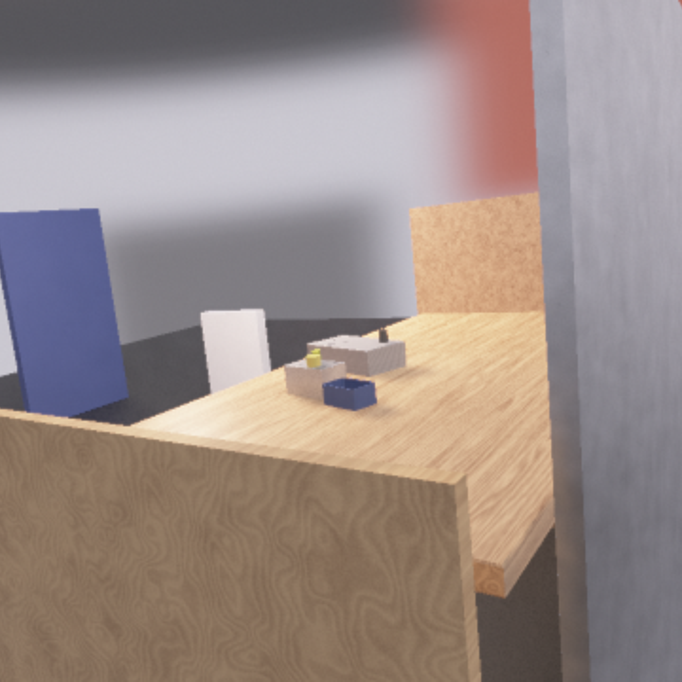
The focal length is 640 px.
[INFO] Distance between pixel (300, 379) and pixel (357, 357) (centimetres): 15.8
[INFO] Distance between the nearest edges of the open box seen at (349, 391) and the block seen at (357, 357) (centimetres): 13.8
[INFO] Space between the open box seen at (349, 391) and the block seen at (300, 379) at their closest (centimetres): 1.8
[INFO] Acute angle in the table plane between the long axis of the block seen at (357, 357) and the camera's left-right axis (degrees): 49
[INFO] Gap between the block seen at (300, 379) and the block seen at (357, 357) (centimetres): 9.6
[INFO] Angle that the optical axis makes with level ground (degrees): 10
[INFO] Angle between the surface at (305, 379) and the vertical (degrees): 0
